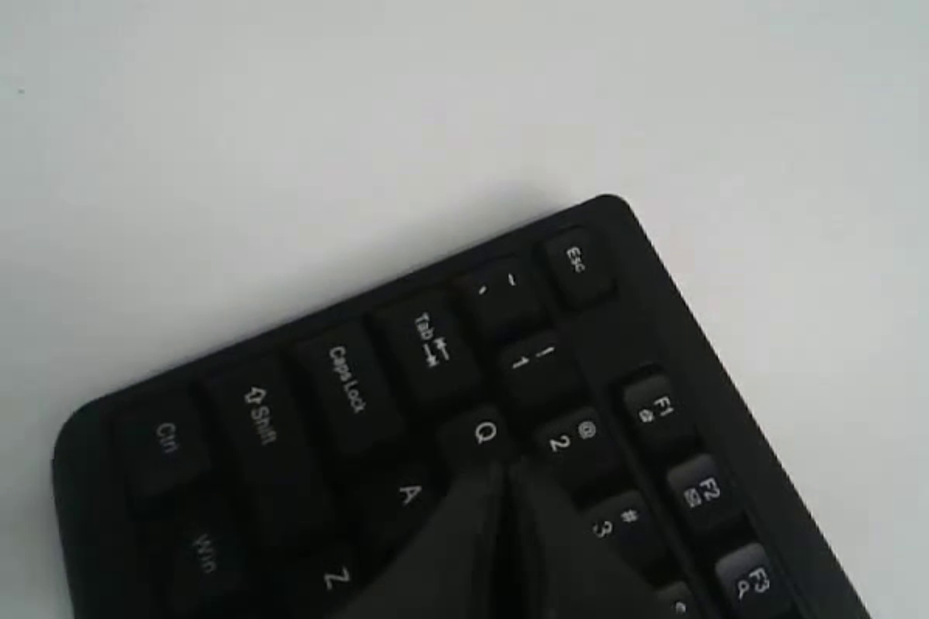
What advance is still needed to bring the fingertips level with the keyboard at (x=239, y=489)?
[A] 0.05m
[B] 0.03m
B
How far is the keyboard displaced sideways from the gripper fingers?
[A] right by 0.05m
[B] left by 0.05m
B
